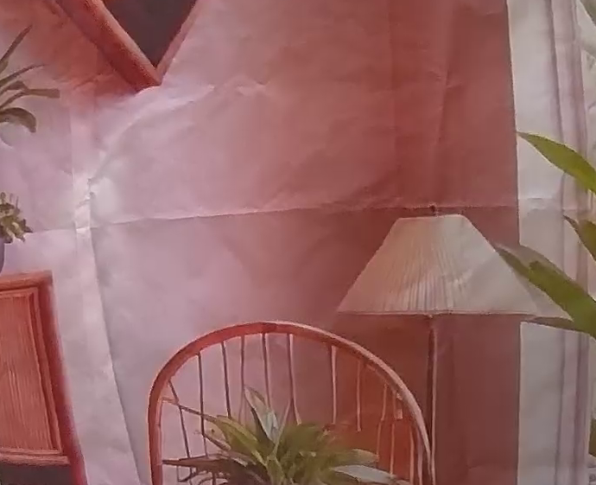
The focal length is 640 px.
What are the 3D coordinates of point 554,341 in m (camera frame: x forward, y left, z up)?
(0.713, -0.303, -0.111)

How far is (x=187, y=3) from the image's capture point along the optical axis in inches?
31.64

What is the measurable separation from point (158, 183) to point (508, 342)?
19.11 inches

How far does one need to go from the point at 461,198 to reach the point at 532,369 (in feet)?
0.73

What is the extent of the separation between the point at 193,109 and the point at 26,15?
0.34m

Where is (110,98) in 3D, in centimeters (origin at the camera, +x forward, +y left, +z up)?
(84.2, 25.6, 20.1)

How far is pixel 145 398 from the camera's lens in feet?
2.83

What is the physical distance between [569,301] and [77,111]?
0.69m

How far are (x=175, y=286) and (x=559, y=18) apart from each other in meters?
0.58

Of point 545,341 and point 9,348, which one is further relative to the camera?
point 9,348

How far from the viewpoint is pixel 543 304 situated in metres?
0.71

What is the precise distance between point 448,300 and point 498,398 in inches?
5.36

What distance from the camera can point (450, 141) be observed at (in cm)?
73.5

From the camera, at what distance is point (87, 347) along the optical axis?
2.879 feet

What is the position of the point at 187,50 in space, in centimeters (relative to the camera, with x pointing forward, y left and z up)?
(81.0, 14.7, 25.3)

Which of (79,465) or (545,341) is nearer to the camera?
(545,341)

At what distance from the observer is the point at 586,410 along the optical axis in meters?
0.71

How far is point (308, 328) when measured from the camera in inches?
31.36

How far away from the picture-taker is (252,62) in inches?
31.11

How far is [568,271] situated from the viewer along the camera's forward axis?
2.312 feet
